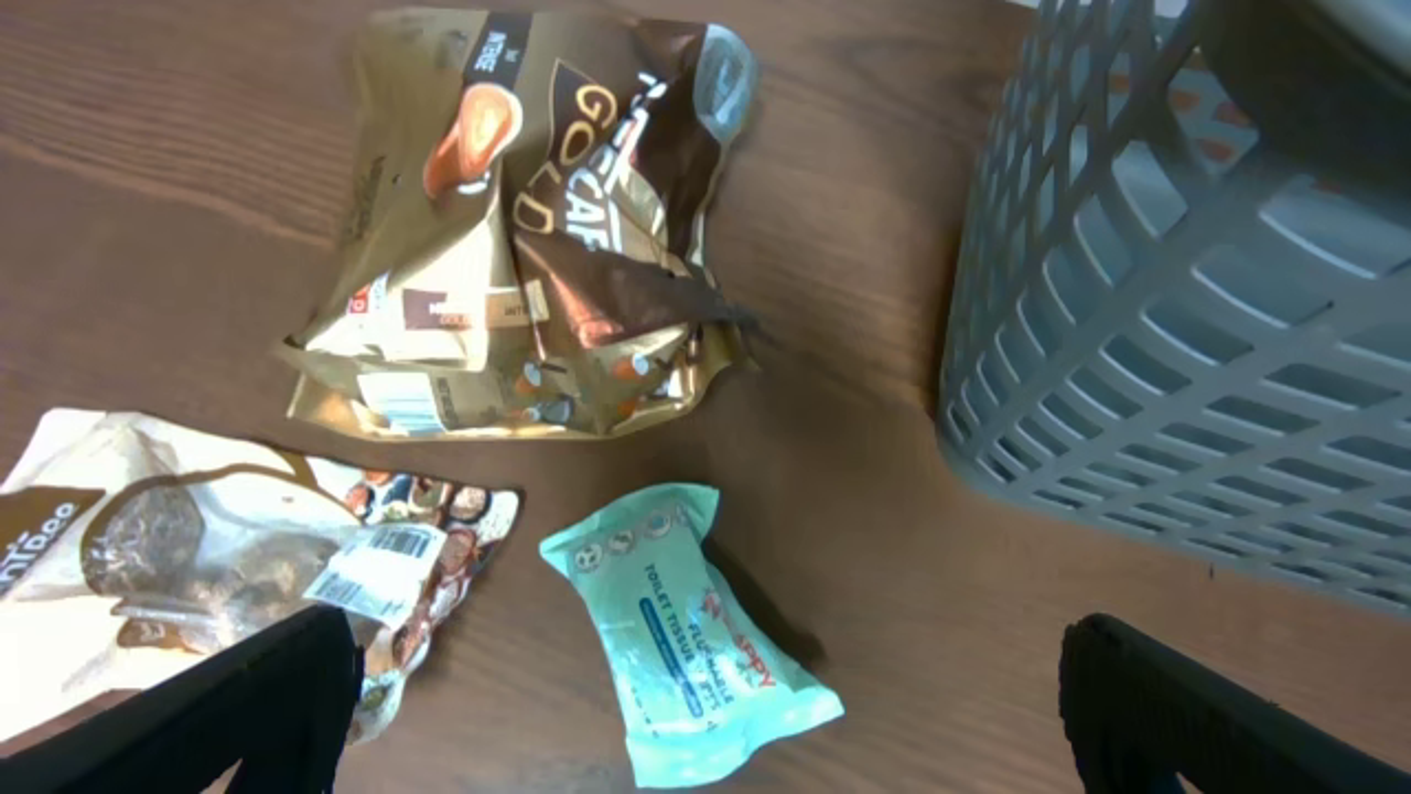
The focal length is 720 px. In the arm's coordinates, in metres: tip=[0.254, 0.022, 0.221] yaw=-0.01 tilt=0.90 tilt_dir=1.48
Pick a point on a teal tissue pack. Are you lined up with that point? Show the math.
Teal tissue pack: at (686, 640)
Going straight down, the gripper lands at: (657, 705)
Gap right in the picture ≈ 0.010 m
Gap up in the picture ≈ 0.022 m
Picture right, in the arm's axes = (cos(yaw), sin(yaw)) = (cos(-0.01), sin(-0.01)) = (1.000, -0.010)
Picture up, in the arm's axes = (-sin(yaw), cos(yaw)) = (0.010, 1.000)
Move = gap right · picture right + gap up · picture up = 0.010 · (1.000, -0.010) + 0.022 · (0.010, 1.000) = (0.010, 0.022) m
Goal = tip + move = (0.254, 0.022) + (0.010, 0.022) = (0.264, 0.044) m
Distance to move = √(0.010² + 0.022²) = 0.024 m
Lined up (within 0.02 m)? 0.024 ≥ 0.02, so no
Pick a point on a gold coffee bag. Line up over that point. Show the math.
Gold coffee bag: at (530, 221)
Going straight down, the gripper lands at: (657, 705)
Gap right in the picture ≈ -0.062 m
Gap up in the picture ≈ 0.187 m
Picture right, in the arm's axes = (cos(yaw), sin(yaw)) = (cos(-0.01), sin(-0.01)) = (1.000, -0.010)
Picture up, in the arm's axes = (-sin(yaw), cos(yaw)) = (0.010, 1.000)
Move = gap right · picture right + gap up · picture up = -0.062 · (1.000, -0.010) + 0.187 · (0.010, 1.000) = (-0.060, 0.188) m
Goal = tip + move = (0.254, 0.022) + (-0.060, 0.188) = (0.194, 0.210) m
Distance to move = √((-0.060)² + 0.188²) = 0.197 m
Lined up before moving (within 0.02 m)? 0.197 ≥ 0.02, so no
